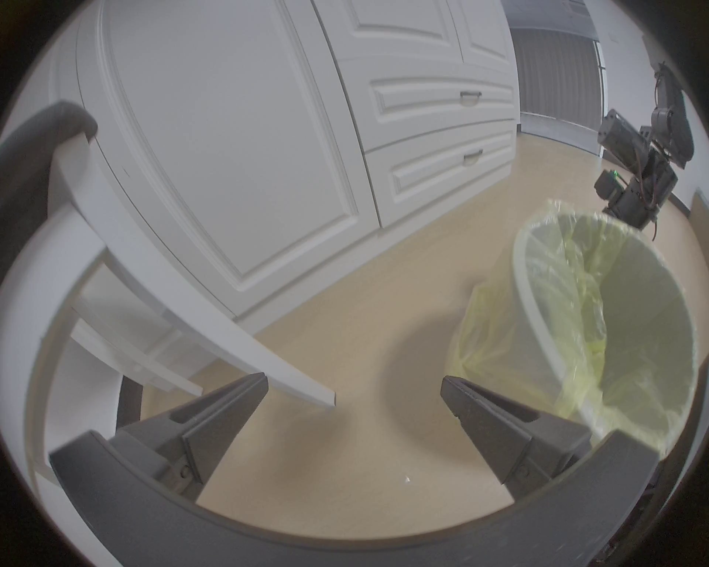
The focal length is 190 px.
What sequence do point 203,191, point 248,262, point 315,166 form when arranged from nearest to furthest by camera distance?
1. point 203,191
2. point 315,166
3. point 248,262

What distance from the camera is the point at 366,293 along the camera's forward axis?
451 millimetres

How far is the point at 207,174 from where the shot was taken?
22.6 centimetres

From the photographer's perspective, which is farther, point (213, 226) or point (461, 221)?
point (461, 221)

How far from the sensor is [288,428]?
0.28m

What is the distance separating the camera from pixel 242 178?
26.0 centimetres

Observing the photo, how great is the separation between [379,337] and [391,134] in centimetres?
42.0

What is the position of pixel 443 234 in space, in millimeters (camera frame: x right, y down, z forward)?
(258, -145, 515)

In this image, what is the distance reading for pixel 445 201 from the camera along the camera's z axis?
1.768 ft

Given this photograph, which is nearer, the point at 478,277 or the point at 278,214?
the point at 278,214

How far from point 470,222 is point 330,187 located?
1.446 ft

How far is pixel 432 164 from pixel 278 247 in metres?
0.43

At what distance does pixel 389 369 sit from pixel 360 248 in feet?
0.96

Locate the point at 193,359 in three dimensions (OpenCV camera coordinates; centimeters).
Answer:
(-41.8, 19.6, 38.6)

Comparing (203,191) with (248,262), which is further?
(248,262)

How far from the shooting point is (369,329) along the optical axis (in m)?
0.38

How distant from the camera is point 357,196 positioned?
38.6 cm

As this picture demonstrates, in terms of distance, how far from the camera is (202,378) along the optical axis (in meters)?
0.40

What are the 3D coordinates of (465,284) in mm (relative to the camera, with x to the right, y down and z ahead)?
(245, -1, 387)

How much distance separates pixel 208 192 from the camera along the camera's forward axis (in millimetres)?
242

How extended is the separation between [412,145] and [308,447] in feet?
2.10

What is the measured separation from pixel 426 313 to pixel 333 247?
24.5cm

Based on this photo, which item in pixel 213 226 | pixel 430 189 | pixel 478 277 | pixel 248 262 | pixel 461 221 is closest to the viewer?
pixel 213 226
